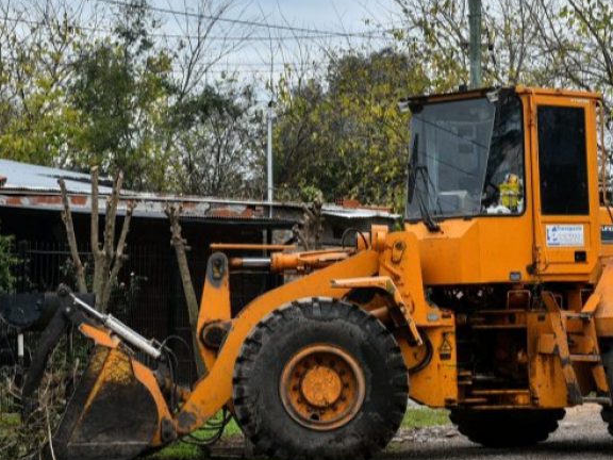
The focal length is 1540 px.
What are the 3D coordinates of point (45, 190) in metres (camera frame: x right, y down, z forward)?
(-4.02, -0.61, 23.66)

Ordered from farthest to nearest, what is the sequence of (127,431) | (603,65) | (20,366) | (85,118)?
(85,118) → (603,65) → (20,366) → (127,431)

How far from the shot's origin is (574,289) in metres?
14.5

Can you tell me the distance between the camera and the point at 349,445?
1297 cm

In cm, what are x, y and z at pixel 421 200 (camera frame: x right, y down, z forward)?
(107, -27, 1439)

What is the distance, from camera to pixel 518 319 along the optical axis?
14299 mm

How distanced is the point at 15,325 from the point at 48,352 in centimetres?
110

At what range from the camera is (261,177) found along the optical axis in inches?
1636

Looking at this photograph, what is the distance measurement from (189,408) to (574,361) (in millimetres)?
3591

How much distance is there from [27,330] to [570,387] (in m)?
5.18

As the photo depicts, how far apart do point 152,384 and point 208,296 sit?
111cm

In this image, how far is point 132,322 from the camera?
78.4 ft

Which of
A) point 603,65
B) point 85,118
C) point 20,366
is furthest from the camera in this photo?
point 85,118

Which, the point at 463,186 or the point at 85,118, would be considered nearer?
the point at 463,186

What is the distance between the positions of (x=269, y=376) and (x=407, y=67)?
20758mm

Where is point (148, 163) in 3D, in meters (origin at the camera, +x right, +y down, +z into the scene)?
(-3.81, -1.60, 37.13)

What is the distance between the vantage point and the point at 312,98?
41843mm

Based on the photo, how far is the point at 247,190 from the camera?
1623 inches

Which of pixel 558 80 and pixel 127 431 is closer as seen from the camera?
pixel 127 431

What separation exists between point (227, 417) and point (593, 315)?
3.42 meters

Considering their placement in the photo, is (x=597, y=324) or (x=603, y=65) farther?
(x=603, y=65)

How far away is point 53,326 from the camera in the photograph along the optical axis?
1305cm

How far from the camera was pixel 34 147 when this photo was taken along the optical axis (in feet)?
124
